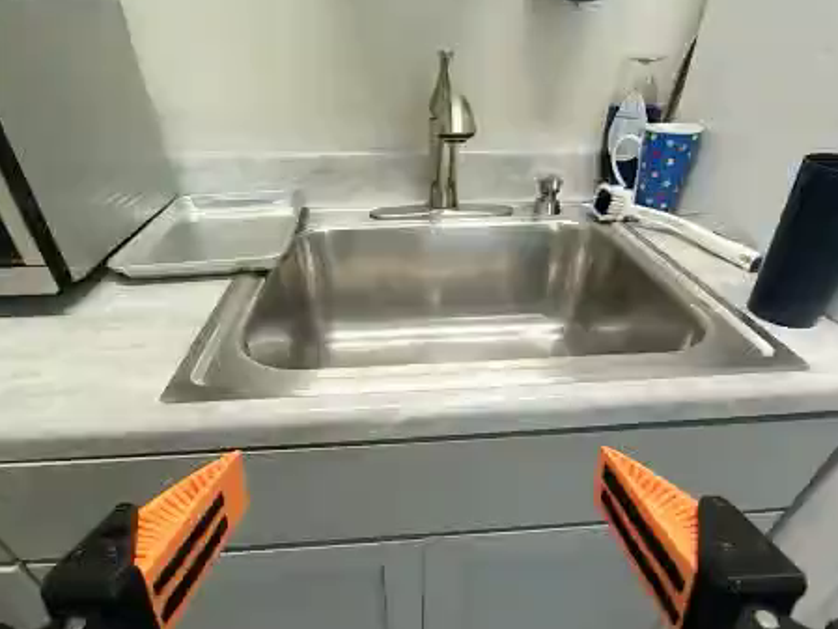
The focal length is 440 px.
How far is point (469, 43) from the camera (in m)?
0.742
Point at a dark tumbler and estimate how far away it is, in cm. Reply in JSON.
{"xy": [824, 239], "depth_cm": 43.3}
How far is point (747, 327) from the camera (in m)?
0.488
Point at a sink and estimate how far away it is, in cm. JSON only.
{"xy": [456, 286], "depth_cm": 81.6}
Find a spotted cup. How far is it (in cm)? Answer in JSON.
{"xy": [667, 167], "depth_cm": 70.4}
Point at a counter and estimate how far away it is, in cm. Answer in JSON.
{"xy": [8, 383], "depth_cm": 42.5}
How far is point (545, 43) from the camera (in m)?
0.749
